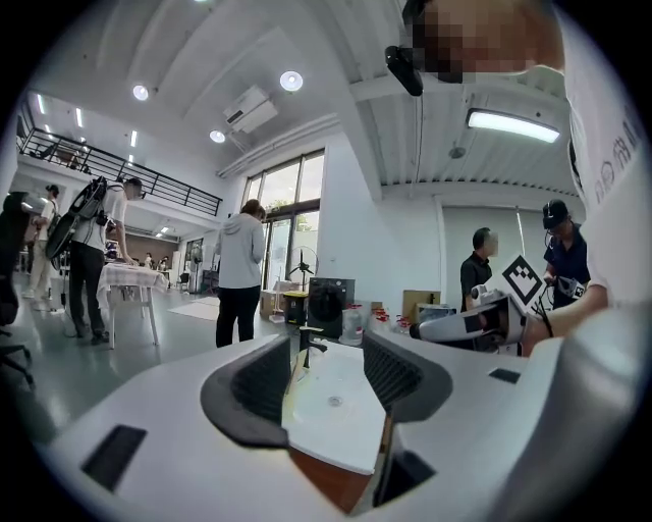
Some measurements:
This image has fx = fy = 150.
If I'm looking through this camera, how far away is the spot at 315,208?
(A) 485 centimetres
(B) 974 centimetres
(C) 688 centimetres
(D) 343 centimetres
Answer: D
does the camera sit more than 100 centimetres from the spot at 439,254
(A) No
(B) Yes
Answer: B
Find the distance between the spot at 241,272 and the camera.
(A) 219 centimetres
(B) 102 centimetres
Answer: B
Determine whether the spot at 258,165 is positioned farther from the camera than the spot at 395,244.
(A) No
(B) Yes
Answer: B
depth from camera for the spot at 421,193
(A) 108 centimetres
(B) 228 centimetres
(C) 478 centimetres
Answer: B
Please give distance of the spot at 421,193 from the spot at 258,165.
(A) 715 centimetres
(B) 479 centimetres
Answer: B
